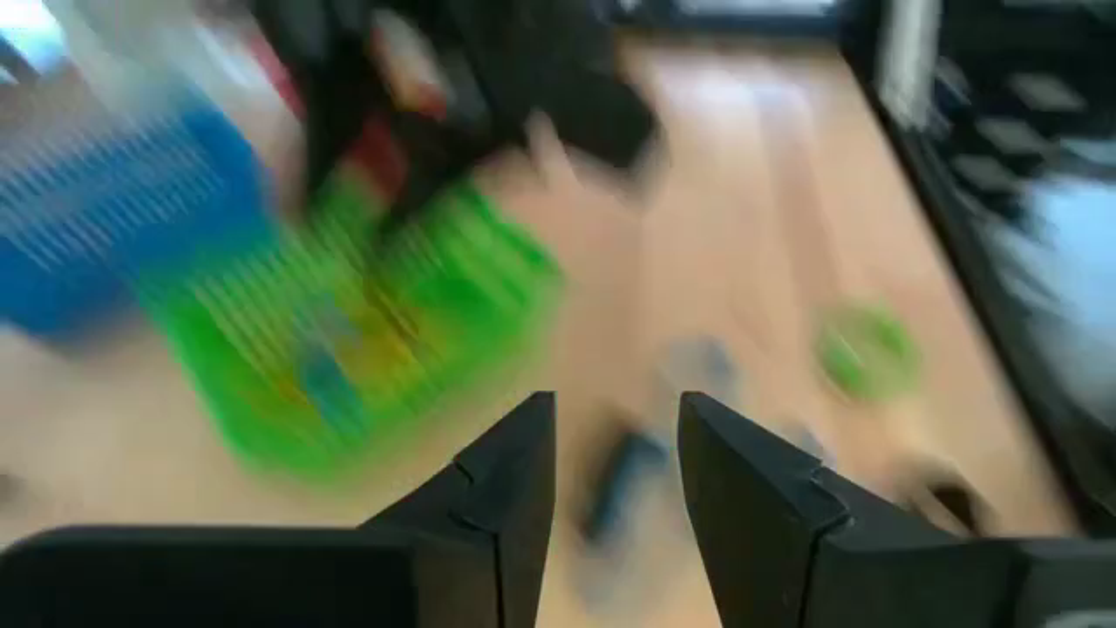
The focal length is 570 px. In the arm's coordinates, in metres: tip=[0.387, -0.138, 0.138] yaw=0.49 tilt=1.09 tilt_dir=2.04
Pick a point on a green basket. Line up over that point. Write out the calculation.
Green basket: pixel (326, 341)
Where the gripper would land: (573, 623)
Gap right in the picture ~ -0.120 m
Gap up in the picture ~ 0.116 m
Picture right, in the arm's axes = (cos(yaw), sin(yaw)) = (cos(0.49), sin(0.49)) = (0.882, 0.471)
Picture up, in the arm's axes = (-sin(yaw), cos(yaw)) = (-0.471, 0.882)
Move = gap right * picture right + gap up * picture up = -0.120 * (0.882, 0.471) + 0.116 * (-0.471, 0.882) = (-0.160, 0.046) m
Goal = tip + move = (0.387, -0.138) + (-0.160, 0.046) = (0.227, -0.092) m
Distance to move = sqrt((-0.160)**2 + 0.046**2) = 0.166 m
Lined up to begin with (within 0.02 m)? 0.166 >= 0.02, so no
